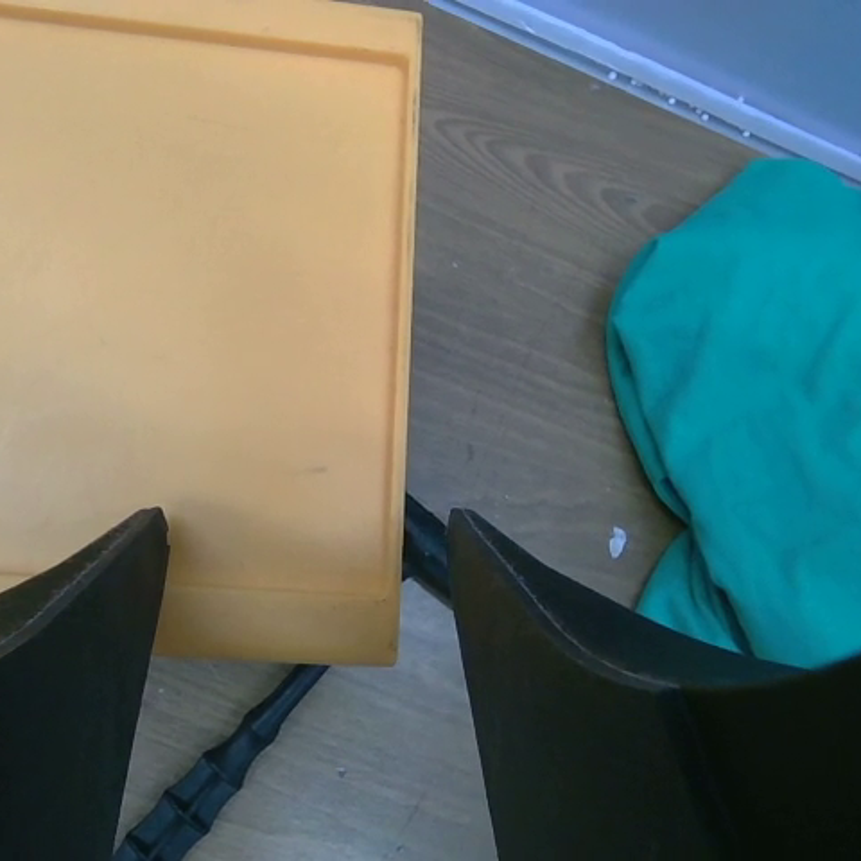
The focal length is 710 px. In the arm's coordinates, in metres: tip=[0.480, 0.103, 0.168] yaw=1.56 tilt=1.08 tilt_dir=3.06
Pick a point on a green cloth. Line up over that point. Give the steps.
Green cloth: at (756, 321)
Going straight down, the gripper lands at: (303, 527)
Gap right in the image ≈ 0.191 m
Gap up in the image ≈ 0.088 m
Image right, in the arm's axes = (cos(yaw), sin(yaw)) = (cos(1.56), sin(1.56)) = (0.011, 1.000)
Image up, in the arm's axes = (-sin(yaw), cos(yaw)) = (-1.000, 0.011)
Move = gap right × image right + gap up × image up = 0.191 × (0.011, 1.000) + 0.088 × (-1.000, 0.011) = (-0.086, 0.192) m
Target = tip + move = (0.480, 0.103) + (-0.086, 0.192) = (0.394, 0.295) m
Length of the move = √((-0.086)² + 0.192²) = 0.210 m
Lined up already (within 0.02 m)? 0.210 ≥ 0.02, so no
